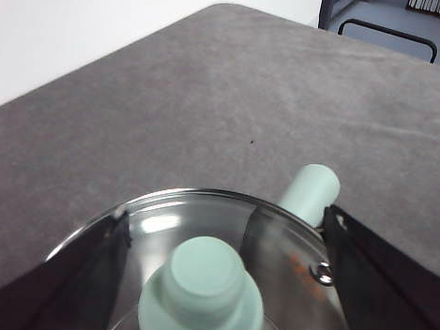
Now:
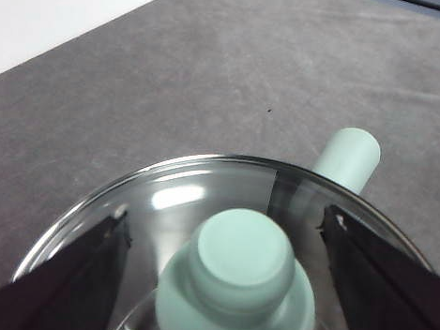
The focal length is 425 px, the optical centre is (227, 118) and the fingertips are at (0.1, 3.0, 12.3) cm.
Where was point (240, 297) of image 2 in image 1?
[201, 304]
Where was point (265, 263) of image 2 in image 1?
[221, 278]
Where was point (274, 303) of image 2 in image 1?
[228, 309]
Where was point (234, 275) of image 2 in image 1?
[197, 287]
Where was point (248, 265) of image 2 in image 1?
[208, 280]
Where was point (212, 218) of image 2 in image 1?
[183, 244]
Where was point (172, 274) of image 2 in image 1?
[152, 287]
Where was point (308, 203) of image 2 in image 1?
[270, 230]
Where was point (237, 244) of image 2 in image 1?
[201, 264]
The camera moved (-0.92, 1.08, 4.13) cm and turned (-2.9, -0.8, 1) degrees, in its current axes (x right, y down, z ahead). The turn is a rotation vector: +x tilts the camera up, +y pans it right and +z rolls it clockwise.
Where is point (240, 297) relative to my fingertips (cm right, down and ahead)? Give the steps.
In image 1: (201, 304)
Lens distortion: small
Corrected for the turn = (201, 304) rotated by (2.9, 0.8, -1) degrees = (210, 279)
Disparity in x = 210 - 240 = -30 px
Pixels from centre = 210 - 227 = -17 px
Depth = (focal length * move right - pixels from centre * move ahead) / disparity = (425 * (-0.92) - (-17) * 4.13) / (-30) = (-391 - (-70.21)) / (-30) = -320.79 / (-30) = 10.7 cm
Right of the camera = (x - centre x) * depth / focal length = (240 - 227) * 10.7 / 425 = 0.3 cm
Down from the camera = (y - centre y) * depth / focal length = (297 - 118) * 10.7 / 425 = 4.5 cm
Offset = (right, down, depth) - fingertips = (0.3, 4.5, 10.7) - (0.1, 3.0, 12.3) = (0.2, 1.5, -1.6) cm
Between the fingers? yes
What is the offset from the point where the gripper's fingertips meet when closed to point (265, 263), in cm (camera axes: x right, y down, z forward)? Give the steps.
In image 1: (221, 278)
Lens distortion: small
Corrected for the turn = (221, 278) rotated by (2.9, 0.8, -1) degrees = (230, 254)
Disparity in x = 230 - 265 = -35 px
Pixels from centre = 230 - 227 = 3 px
Depth = (focal length * move right - pixels from centre * move ahead) / disparity = (425 * (-0.92) - 3 * 4.13) / (-35) = (-391 - 12.39) / (-35) = -403.39 / (-35) = 11.5 cm
Right of the camera = (x - centre x) * depth / focal length = (265 - 227) * 11.5 / 425 = 1.0 cm
Down from the camera = (y - centre y) * depth / focal length = (263 - 118) * 11.5 / 425 = 3.9 cm
Offset = (right, down, depth) - fingertips = (1.0, 3.9, 11.5) - (0.1, 3.0, 12.3) = (0.9, 0.9, -0.8) cm
Between the fingers? yes
